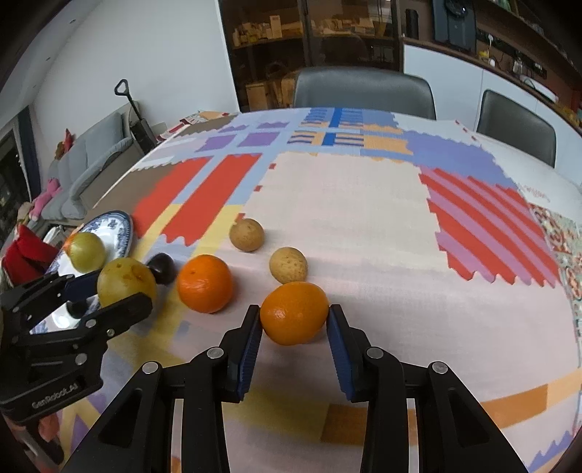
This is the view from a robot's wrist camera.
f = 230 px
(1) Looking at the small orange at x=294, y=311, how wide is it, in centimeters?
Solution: 3.6
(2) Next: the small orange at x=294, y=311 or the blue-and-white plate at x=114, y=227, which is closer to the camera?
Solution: small orange
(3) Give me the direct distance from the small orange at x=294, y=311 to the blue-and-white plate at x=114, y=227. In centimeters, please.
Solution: 27.1
